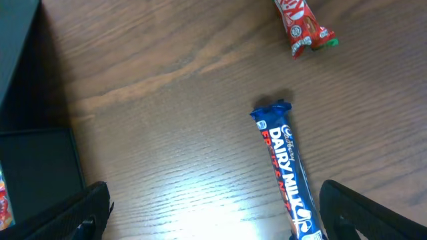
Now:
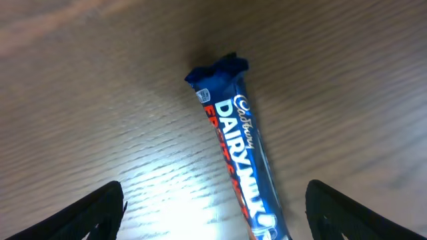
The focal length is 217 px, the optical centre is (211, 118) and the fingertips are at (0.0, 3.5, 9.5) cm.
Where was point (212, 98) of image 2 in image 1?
[267, 126]
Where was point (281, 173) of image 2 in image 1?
[316, 183]
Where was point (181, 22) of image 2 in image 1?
[247, 78]
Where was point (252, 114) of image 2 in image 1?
[294, 138]
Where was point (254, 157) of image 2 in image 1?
[295, 166]
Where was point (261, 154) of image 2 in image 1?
[300, 166]
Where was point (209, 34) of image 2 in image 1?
[265, 85]
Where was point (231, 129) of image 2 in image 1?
[279, 146]
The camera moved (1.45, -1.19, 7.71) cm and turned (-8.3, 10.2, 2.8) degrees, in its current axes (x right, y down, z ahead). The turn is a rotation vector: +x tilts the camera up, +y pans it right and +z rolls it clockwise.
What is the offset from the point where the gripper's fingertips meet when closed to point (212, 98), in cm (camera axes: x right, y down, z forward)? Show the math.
In image 1: (267, 126)
Lens distortion: small
Without the rotation = (267, 126) rotated by (8.3, -10.2, -2.8) degrees = (227, 93)
Shift in x = 227 − 212 = 15 px
Pixels from centre = 227 − 211 = 16 px
Depth = (focal length × move right − pixels from centre × move ahead) / shift = (217 × 1.45 − 16 × 7.71) / 15 = (314.65 − 123.36) / 15 = 191.29 / 15 = 12.8 cm
Right of the camera = (x − centre x) × depth / focal length = (212 − 211) × 12.8 / 217 = 0.1 cm
Down from the camera = (y − centre y) × depth / focal length = (98 − 118) × 12.8 / 217 = -1.2 cm
From the fingertips = (right, down, depth) − fingertips = (0.1, -1.2, 12.8) − (0.0, 3.5, 9.5) = (0.1, -4.7, 3.3) cm
Between the fingers? no
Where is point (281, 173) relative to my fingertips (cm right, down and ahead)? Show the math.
In image 1: (316, 183)
Lens distortion: small
Without the rotation = (316, 183) rotated by (8.3, -10.2, -2.8) degrees = (271, 143)
Shift in y = 143 − 173 = -30 px
Pixels from centre = 143 − 118 = 25 px
Depth = (focal length × move down − pixels from centre × move ahead) / shift = (217 × (-1.19) − 25 × 7.71) / (-30) = (-258.23 − 192.75) / (-30) = -450.98 / (-30) = 15.0 cm
Right of the camera = (x − centre x) × depth / focal length = (281 − 211) × 15.0 / 217 = 4.8 cm
Down from the camera = (y − centre y) × depth / focal length = (173 − 118) × 15.0 / 217 = 3.8 cm
From the fingertips = (right, down, depth) − fingertips = (4.8, 3.8, 15.0) − (0.0, 3.5, 9.5) = (4.8, 0.3, 5.5) cm
Between the fingers? no
